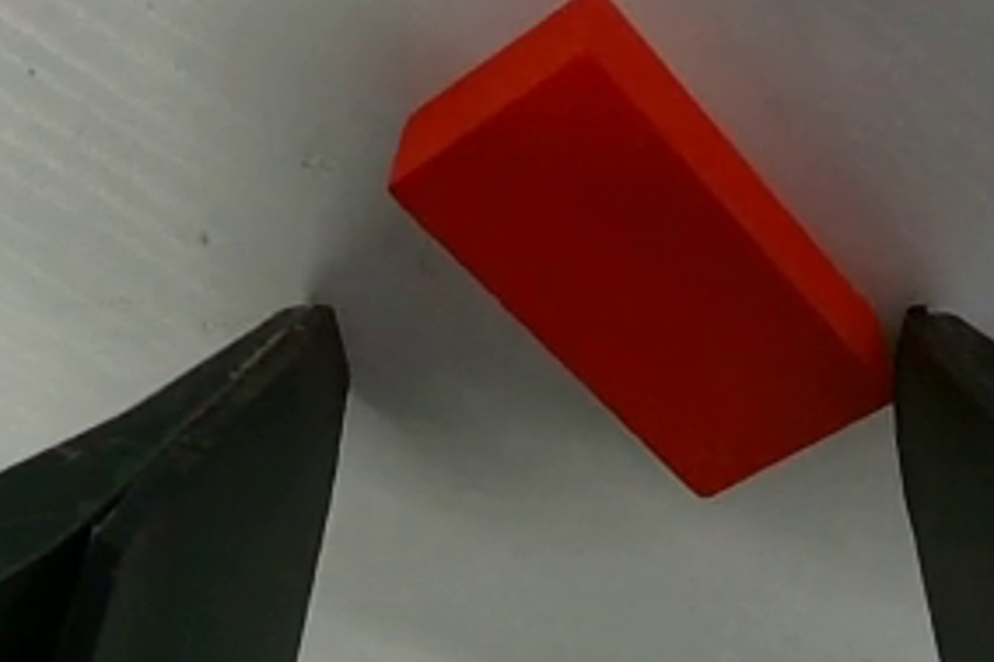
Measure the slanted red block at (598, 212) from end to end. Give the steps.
True size ≈ 5.1 cm
Endpoints: (476, 67), (797, 447)
Size in pixels = √((797 - 476)² + (447 - 67)²) = 497 px
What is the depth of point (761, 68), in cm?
13.2
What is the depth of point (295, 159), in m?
0.139
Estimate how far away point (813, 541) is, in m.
0.164
